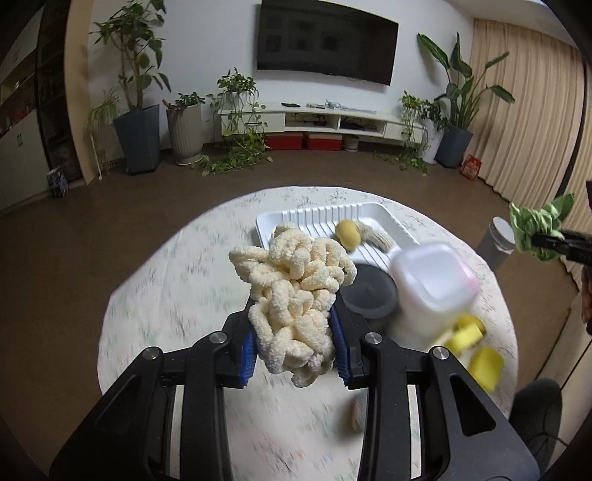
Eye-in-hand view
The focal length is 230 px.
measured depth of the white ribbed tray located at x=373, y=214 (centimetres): 47.1
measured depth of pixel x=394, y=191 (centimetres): 156.7
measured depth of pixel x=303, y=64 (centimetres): 158.8
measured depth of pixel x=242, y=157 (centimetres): 167.6
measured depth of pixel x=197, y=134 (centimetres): 154.7
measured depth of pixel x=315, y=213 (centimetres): 43.6
